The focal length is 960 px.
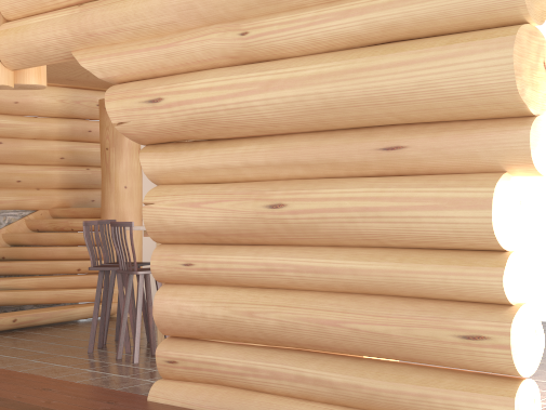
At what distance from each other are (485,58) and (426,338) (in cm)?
165

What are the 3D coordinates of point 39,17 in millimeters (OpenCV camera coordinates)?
(-2048, -1641, 8289)

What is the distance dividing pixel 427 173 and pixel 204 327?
2054 mm

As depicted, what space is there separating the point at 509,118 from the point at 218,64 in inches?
90.9

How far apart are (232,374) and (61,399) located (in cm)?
144

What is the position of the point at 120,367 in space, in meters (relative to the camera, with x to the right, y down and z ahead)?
(-1.39, 1.48, 8.70)

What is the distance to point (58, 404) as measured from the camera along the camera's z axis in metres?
7.09

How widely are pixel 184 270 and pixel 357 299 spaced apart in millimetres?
1513

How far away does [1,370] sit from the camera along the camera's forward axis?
855 centimetres

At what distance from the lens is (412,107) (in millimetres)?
5813

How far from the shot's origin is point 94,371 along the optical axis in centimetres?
848

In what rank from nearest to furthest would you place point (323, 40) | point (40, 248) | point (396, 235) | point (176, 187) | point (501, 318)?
1. point (501, 318)
2. point (396, 235)
3. point (323, 40)
4. point (176, 187)
5. point (40, 248)

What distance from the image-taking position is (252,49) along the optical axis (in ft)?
22.0

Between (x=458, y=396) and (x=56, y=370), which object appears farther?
(x=56, y=370)

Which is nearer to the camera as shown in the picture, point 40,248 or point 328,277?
point 328,277

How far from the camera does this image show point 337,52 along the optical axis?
247 inches

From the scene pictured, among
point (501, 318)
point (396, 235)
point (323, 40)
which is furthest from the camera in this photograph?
point (323, 40)

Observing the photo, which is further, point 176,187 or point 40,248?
point 40,248

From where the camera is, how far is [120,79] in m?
7.70

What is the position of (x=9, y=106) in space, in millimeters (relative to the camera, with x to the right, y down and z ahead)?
(-3580, -1335, 12826)

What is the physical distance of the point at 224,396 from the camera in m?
6.77

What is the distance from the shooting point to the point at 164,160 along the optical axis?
288 inches

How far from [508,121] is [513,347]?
4.19 ft
